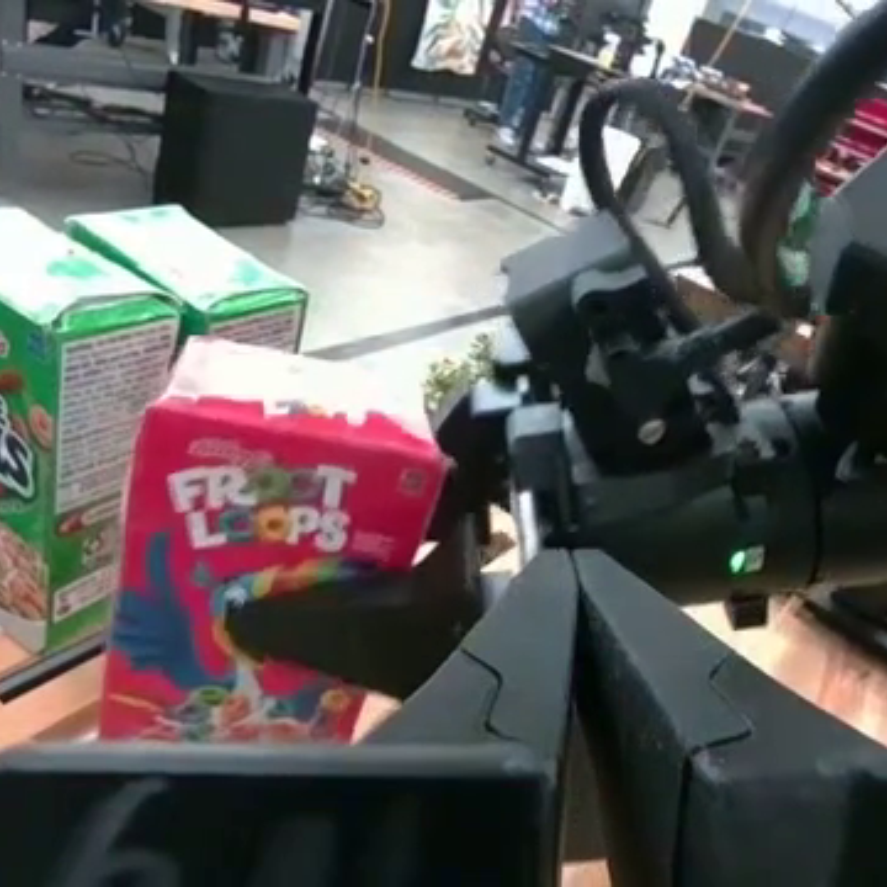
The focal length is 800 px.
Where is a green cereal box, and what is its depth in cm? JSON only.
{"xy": [25, 331], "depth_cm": 20.2}
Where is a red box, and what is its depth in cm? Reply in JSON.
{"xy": [289, 464], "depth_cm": 18.2}
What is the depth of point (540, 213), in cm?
539.0
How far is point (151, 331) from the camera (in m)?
0.223
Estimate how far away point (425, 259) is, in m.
3.911
